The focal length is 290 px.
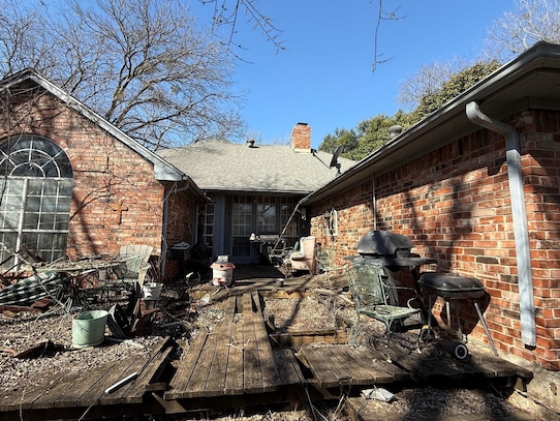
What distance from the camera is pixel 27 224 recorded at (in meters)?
6.73

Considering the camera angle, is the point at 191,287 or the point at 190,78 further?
the point at 190,78

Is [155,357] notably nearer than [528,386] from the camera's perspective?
No

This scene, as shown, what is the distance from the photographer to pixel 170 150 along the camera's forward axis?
48.1 ft

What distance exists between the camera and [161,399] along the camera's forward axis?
2.60m

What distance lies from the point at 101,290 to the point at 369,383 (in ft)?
16.1

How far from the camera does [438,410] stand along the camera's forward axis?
2.56 m

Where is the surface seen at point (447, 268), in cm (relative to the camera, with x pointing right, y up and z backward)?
(218, -75, -391)

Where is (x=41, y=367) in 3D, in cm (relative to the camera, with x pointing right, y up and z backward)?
(-264, -174, -319)

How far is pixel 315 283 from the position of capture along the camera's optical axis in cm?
736

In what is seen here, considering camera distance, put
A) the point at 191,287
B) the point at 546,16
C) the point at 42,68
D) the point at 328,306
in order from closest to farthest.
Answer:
the point at 328,306 → the point at 191,287 → the point at 42,68 → the point at 546,16

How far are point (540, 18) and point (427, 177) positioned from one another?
54.9ft

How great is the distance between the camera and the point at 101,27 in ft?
46.2

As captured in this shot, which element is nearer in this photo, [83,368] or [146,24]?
[83,368]

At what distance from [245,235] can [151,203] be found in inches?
211

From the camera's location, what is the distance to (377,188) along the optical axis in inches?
240

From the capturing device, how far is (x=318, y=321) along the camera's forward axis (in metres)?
5.14

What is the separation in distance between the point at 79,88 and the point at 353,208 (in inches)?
591

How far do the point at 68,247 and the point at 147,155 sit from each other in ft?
9.10

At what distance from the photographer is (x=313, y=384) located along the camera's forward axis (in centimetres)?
276

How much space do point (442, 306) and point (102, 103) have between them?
17.4 metres

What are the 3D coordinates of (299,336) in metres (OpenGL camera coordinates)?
(0.26, -1.76, -4.13)

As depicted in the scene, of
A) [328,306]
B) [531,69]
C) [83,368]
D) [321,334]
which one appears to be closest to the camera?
[531,69]
